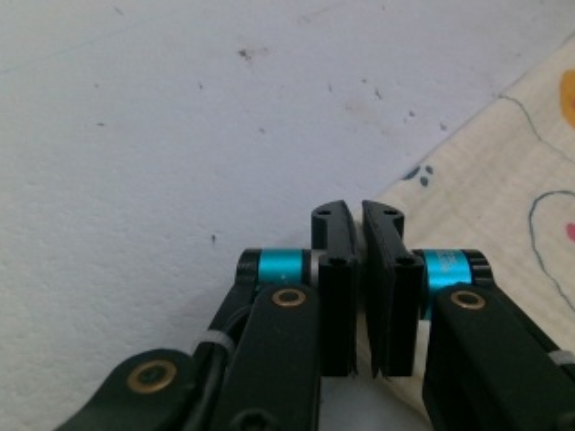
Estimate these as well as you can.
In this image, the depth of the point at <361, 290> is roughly 3.7 inches.
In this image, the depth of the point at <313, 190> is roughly 5.4 inches.
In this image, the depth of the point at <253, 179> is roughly 5.4 inches.
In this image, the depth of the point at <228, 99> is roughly 6.1 inches.
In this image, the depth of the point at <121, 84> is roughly 6.0 inches.
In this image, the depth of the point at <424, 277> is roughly 3.0 inches.
